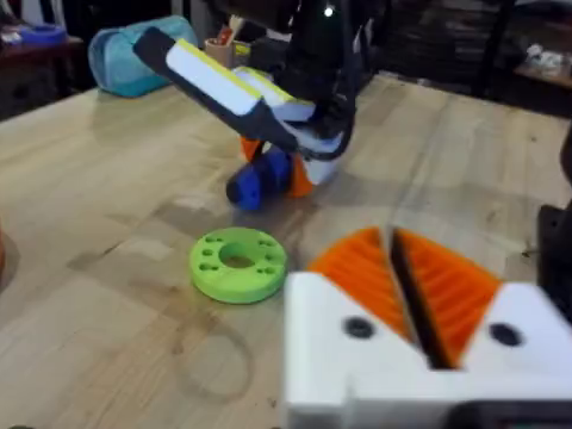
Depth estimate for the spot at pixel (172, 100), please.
Around 73.3 cm
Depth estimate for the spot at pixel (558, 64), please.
Around 158.7 cm
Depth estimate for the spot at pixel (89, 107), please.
Around 67.4 cm
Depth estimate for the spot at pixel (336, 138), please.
Around 44.1 cm
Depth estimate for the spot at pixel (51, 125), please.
Around 61.3 cm
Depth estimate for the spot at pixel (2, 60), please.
Around 110.0 cm
